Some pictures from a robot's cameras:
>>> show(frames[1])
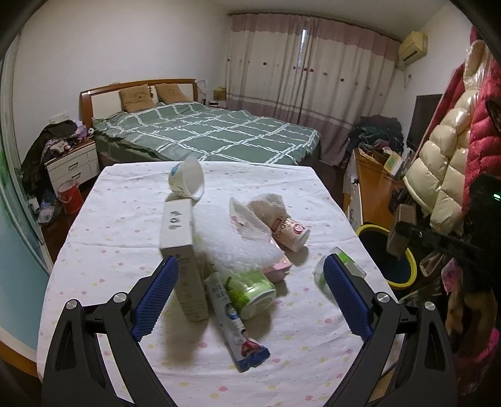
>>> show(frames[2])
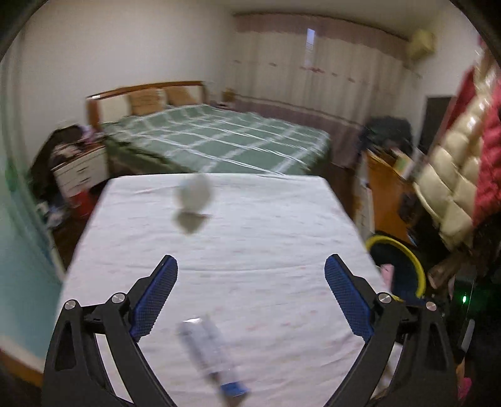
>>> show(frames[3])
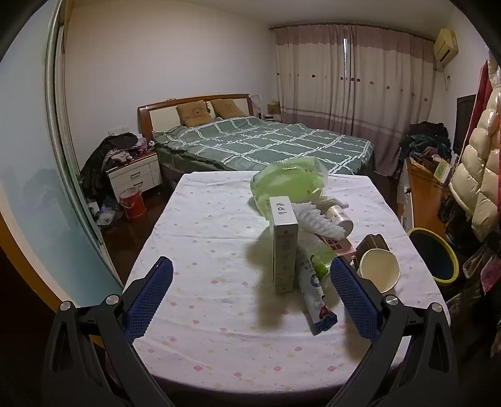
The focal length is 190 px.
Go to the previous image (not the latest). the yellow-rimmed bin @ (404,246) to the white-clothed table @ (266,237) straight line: 463 millimeters
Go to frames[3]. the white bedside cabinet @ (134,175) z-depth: 1716 millimeters
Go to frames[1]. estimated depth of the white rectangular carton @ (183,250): 157 millimeters
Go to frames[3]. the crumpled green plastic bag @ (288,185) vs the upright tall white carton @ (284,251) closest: the upright tall white carton
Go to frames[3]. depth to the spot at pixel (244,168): 1214 millimeters
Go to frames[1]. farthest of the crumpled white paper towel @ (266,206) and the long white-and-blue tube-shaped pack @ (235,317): the crumpled white paper towel
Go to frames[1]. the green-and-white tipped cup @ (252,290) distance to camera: 194 millimeters
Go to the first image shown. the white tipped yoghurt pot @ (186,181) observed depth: 369 millimeters
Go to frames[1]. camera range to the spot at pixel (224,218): 276 millimeters
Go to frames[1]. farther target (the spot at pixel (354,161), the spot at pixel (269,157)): the spot at pixel (354,161)
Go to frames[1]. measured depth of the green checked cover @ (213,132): 1516 millimeters
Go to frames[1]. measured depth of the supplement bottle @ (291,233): 304 millimeters
